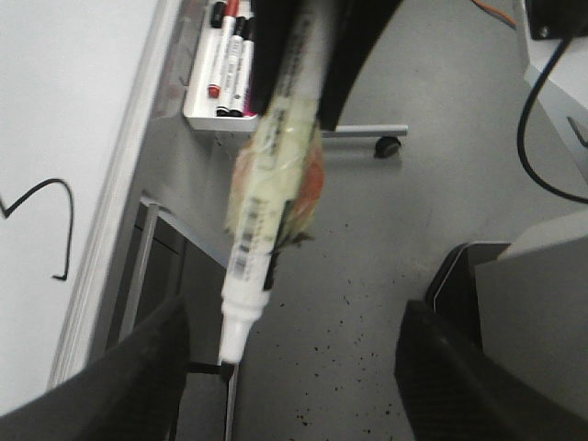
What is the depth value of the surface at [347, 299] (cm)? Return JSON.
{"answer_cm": 106.8}
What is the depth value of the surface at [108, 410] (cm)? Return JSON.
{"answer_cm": 6.8}
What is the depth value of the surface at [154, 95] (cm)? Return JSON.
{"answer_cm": 35.1}
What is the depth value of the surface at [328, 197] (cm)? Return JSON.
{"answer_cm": 118.3}
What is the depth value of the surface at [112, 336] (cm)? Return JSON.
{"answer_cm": 37.1}
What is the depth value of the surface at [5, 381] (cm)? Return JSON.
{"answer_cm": 24.9}
